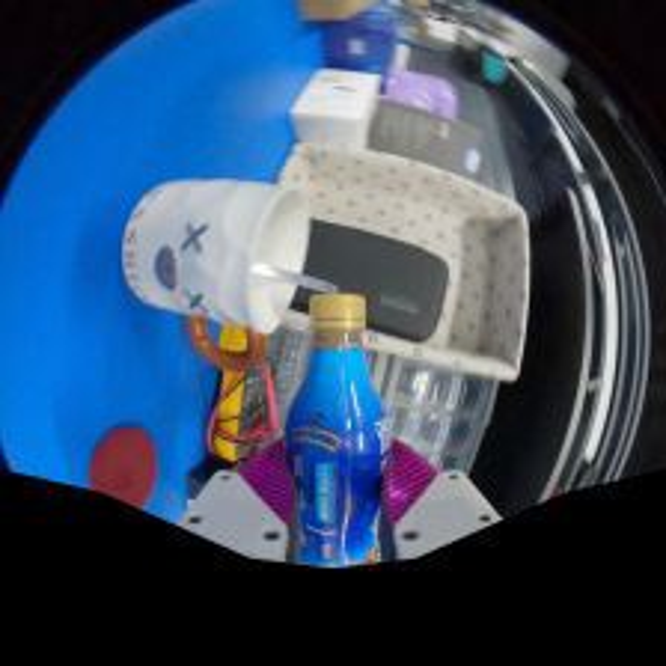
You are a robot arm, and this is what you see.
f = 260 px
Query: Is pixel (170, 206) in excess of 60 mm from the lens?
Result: yep
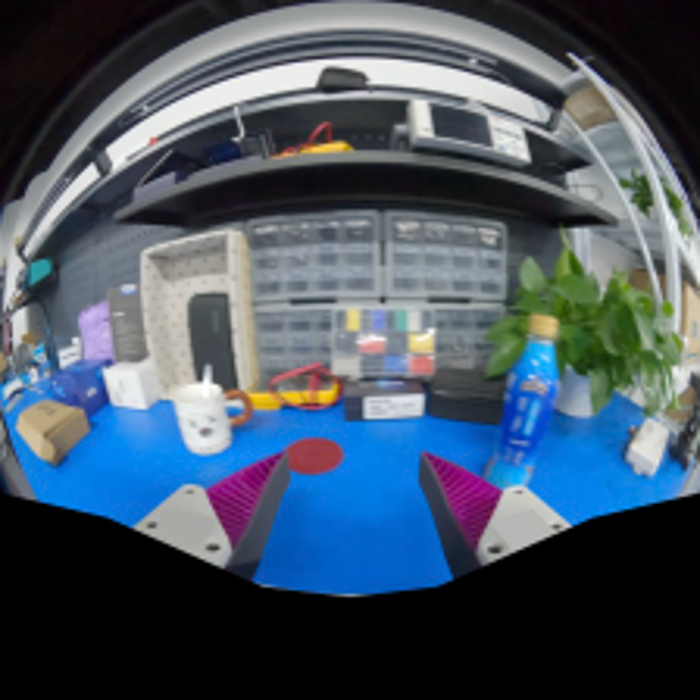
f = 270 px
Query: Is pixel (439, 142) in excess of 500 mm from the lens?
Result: nope
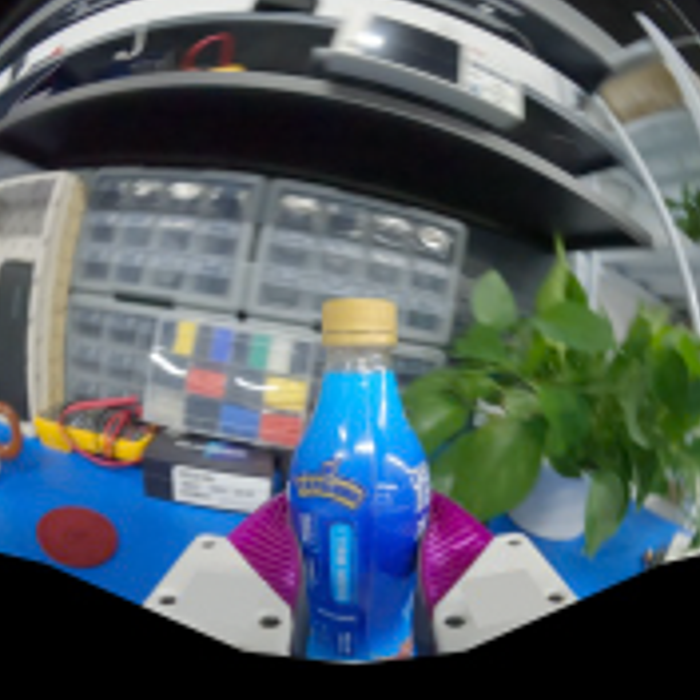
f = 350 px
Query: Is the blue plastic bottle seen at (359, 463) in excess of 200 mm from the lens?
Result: nope
